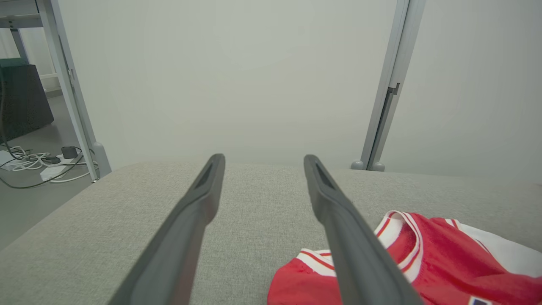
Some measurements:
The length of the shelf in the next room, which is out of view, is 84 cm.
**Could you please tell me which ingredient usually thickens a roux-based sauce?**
Flour, cooked in fat

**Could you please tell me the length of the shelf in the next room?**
The shelf in the next room is 84 cm long.

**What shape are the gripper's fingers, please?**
Long, with rounded tips

**What depth would a depth sensor at the camera report for the point at pixel <394, 235>?**
0.244 m

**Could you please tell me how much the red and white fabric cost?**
I'm sorry, but the photo can't tell me what the fabric cost.

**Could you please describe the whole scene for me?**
Two grey gripper fingers reach over a light grey, speckled surface, with a red and white piece of fabric lying at the lower right. Behind the surface are pale panels and metal posts. At the left, some cables and a dark object can be seen on the floor.

